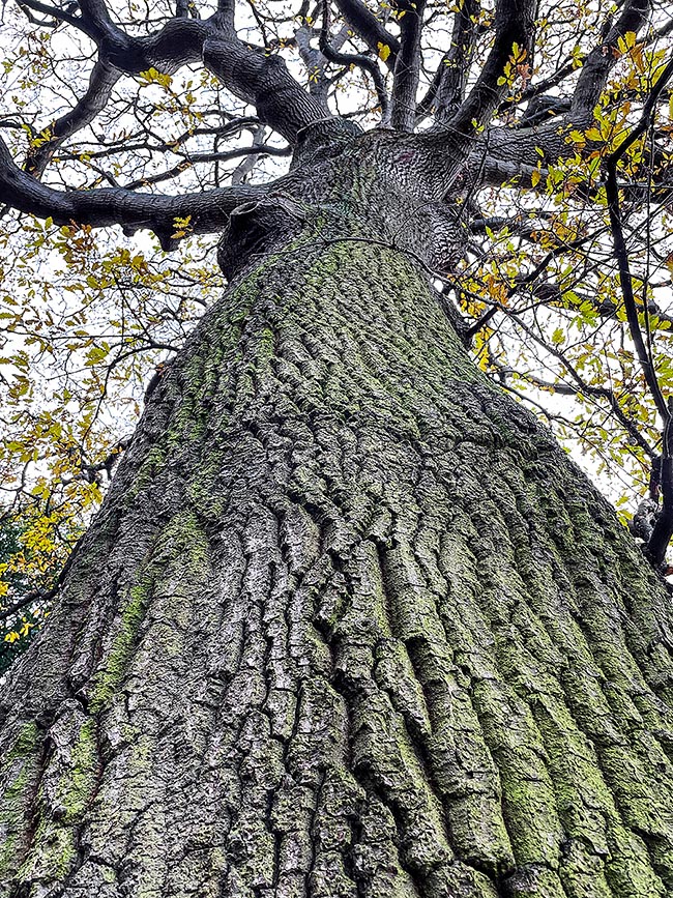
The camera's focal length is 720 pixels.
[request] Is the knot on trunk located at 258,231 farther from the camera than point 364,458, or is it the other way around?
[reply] The knot on trunk located at 258,231.
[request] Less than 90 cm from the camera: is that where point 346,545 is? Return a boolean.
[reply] False
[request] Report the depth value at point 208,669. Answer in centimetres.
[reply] 175.0 cm.
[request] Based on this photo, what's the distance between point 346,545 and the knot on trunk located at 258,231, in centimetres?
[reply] 188.7 cm.
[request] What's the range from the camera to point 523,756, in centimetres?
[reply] 165.4 cm.
